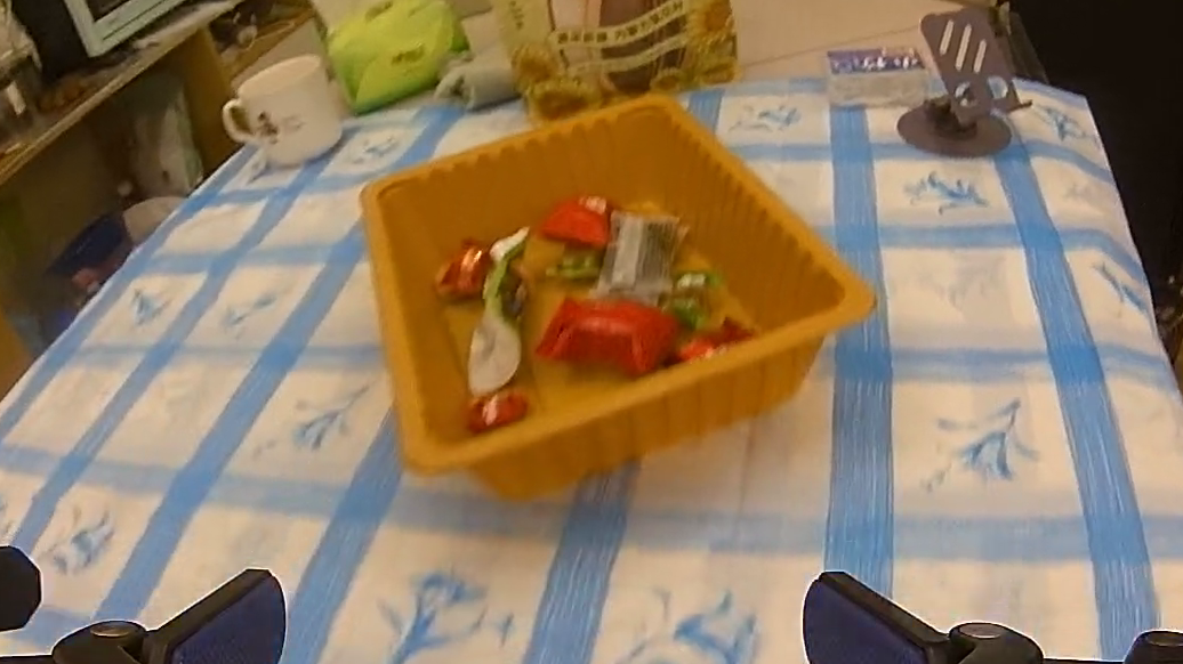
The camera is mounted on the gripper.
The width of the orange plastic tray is 215 millimeters.
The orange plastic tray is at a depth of 558 millimeters.
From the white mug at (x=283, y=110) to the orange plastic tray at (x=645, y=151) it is 363 millimeters.
